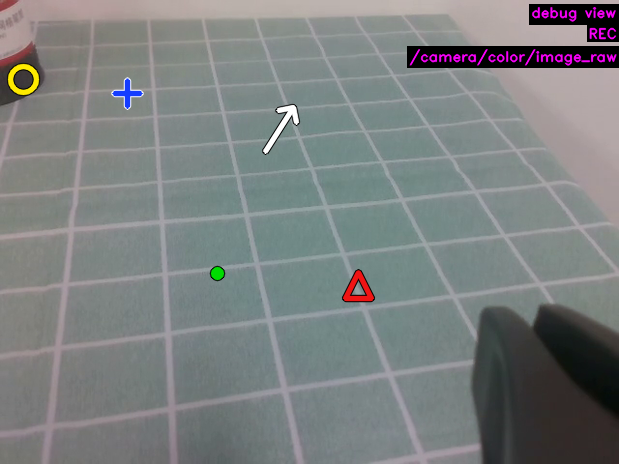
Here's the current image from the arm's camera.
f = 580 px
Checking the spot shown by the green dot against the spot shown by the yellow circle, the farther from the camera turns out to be the spot shown by the yellow circle.
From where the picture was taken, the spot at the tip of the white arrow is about 39 centimetres away.
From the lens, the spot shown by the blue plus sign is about 39 centimetres away.
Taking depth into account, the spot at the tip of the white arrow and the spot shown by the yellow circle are 18 centimetres apart.
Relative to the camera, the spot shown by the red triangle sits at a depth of 27 centimetres.
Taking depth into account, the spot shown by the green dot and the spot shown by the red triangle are 7 centimetres apart.
